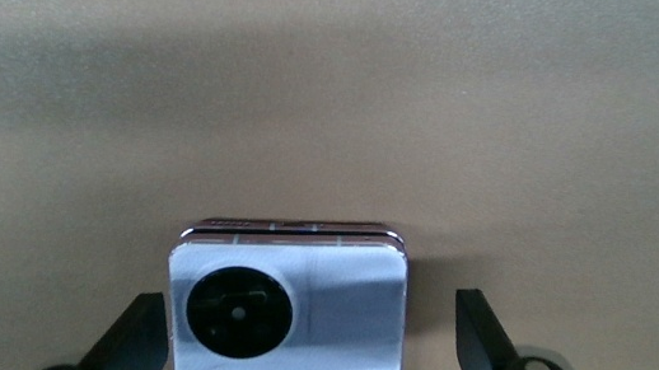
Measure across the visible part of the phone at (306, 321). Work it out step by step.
Actual span ≈ 7.2 cm
Endpoints: (172, 321), (403, 321)
Span in the image = 403 − 172 = 231 px
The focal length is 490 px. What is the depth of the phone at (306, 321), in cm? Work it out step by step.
Depth = focal length × actual span / span in the image = 490 × 7.2 / 231 = 15.3 cm
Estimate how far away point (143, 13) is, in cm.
14.8
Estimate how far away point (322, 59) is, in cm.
15.2
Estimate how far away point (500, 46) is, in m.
0.152
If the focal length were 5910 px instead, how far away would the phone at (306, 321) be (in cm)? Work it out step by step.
Depth = focal length × actual span / span in the image = 5910 × 7.2 / 231 = 184.2 cm
